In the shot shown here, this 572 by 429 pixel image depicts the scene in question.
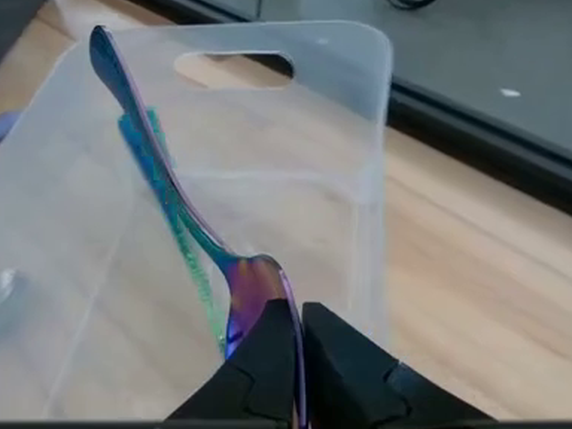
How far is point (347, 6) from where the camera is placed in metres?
2.02

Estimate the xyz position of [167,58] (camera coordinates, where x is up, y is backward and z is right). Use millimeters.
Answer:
(115, -357, -88)

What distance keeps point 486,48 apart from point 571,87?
0.32 metres

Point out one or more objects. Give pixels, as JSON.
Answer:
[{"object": "iridescent spoon", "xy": [175, 203]}, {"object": "clear tub", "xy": [358, 69]}]

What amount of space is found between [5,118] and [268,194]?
192 millimetres

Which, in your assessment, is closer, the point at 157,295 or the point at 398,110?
the point at 157,295

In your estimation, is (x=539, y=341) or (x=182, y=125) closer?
(x=539, y=341)

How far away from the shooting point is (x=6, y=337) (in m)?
0.21

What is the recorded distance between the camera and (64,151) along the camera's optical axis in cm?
29.5

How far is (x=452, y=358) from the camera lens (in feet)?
0.64

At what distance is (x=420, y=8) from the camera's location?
1973 millimetres

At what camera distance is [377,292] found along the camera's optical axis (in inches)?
8.50

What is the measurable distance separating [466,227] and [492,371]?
0.07 meters

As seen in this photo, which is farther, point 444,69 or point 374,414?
point 444,69

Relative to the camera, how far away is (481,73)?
166.7 centimetres

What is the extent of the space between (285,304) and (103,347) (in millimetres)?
135

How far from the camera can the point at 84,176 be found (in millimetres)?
278

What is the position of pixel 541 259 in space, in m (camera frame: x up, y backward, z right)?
(-0.021, -0.223, 0.115)
